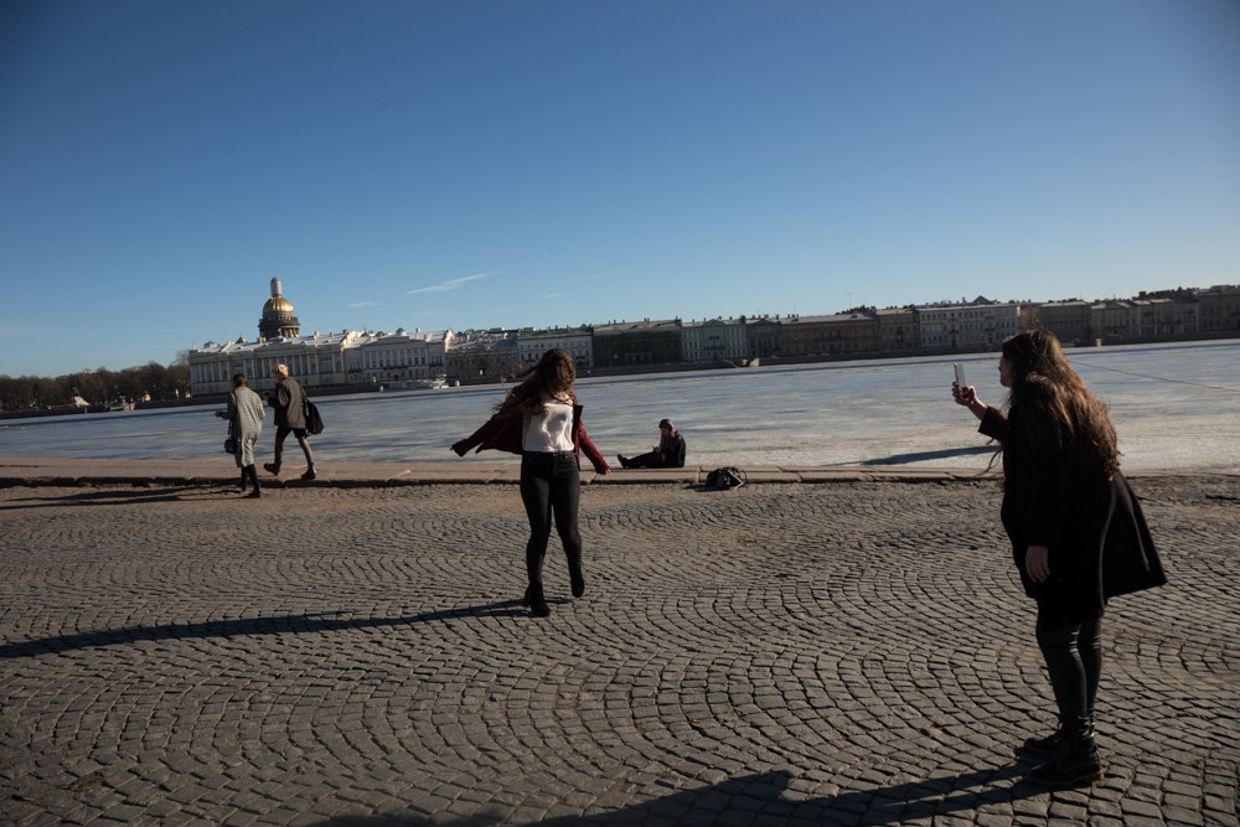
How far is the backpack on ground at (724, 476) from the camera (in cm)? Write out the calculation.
Opposite edges: (704, 482), (745, 479)
Physical size ≈ 34.9 cm
Apparent size = √((745 - 704)² + (482 - 479)²) = 41 px
Focal length ≈ 950 px
Depth = focal length × physical size / apparent size = 950 × 34.9 / 41 = 808.7 cm
